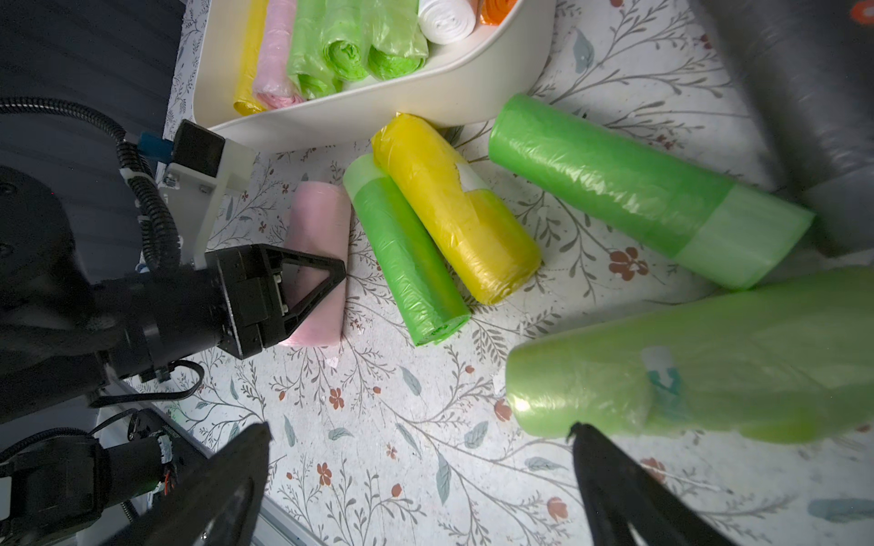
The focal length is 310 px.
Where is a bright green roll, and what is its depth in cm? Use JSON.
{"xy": [724, 228], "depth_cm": 13.4}
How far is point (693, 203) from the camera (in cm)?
14.1
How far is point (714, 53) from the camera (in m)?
0.17
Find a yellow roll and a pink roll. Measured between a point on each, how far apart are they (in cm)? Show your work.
Yellow roll: pixel (493, 255), depth ≈ 17.8 cm
Pink roll: pixel (320, 214), depth ≈ 26.7 cm
Difference in the image plane ≈ 13.5 cm
Depth difference = 26.7 - 17.8 = 8.9 cm
Total distance = sqrt(difference in the image plane^2 + depth difference^2) = sqrt(13.5^2 + 8.9^2) = 16.2 cm
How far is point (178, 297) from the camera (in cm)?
18.4
